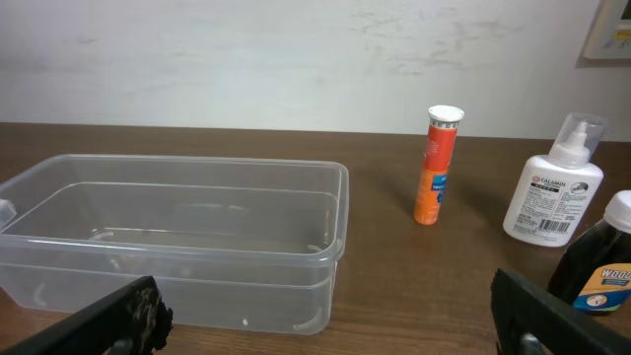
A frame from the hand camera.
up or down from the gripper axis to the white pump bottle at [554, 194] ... down
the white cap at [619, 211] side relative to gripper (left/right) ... right
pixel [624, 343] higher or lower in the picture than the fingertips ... lower
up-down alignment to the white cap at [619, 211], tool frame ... down 5 centimetres
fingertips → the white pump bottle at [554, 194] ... 32 centimetres
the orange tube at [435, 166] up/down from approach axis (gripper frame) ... down 6 centimetres
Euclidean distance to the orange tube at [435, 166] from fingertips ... 28 centimetres
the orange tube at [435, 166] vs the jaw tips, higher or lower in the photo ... higher
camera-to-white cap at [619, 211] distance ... 23 centimetres
